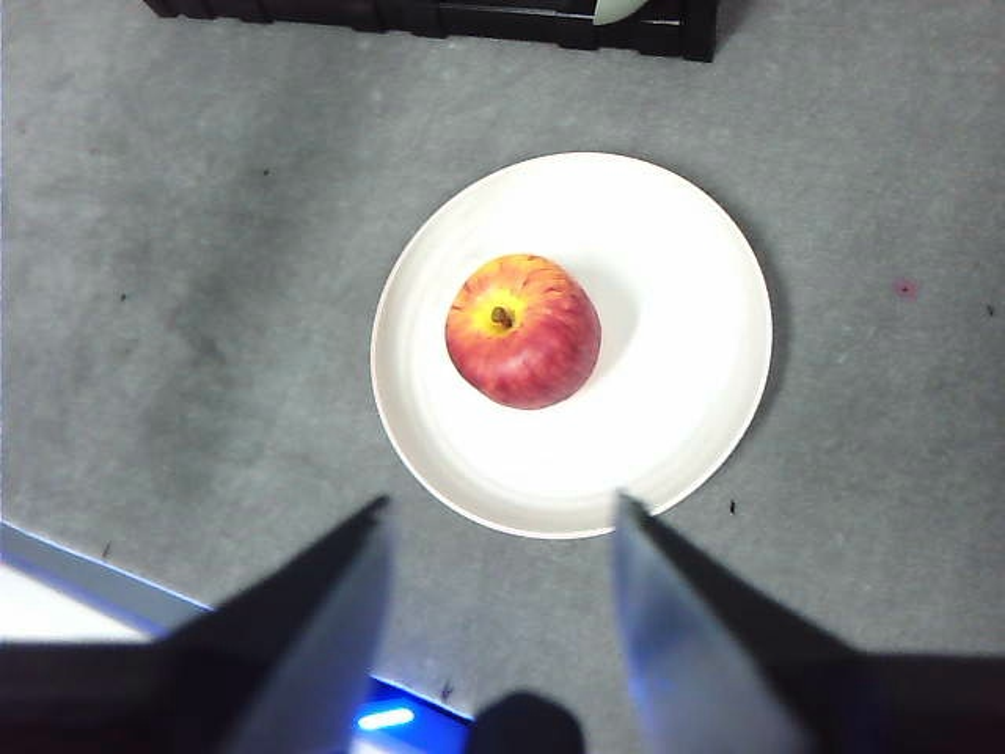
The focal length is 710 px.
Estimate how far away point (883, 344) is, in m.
0.340
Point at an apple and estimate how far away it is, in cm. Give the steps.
Location: (522, 318)
Edges: (469, 278), (579, 388)
Apparent span = √((579 - 469)² + (388 - 278)²) = 156 px
Actual span ≈ 7.3 cm
Distance = focal length × actual span / apparent span = 710 × 7.3 / 156 = 33.2 cm
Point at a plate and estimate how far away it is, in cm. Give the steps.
Location: (668, 270)
Edges: (381, 414), (761, 274)
Apparent span = √((761 - 381)² + (414 - 274)²) = 405 px
Actual span ≈ 20.2 cm
Distance = focal length × actual span / apparent span = 710 × 20.2 / 405 = 35.4 cm
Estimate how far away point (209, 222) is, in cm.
46.1
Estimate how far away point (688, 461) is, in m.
0.335
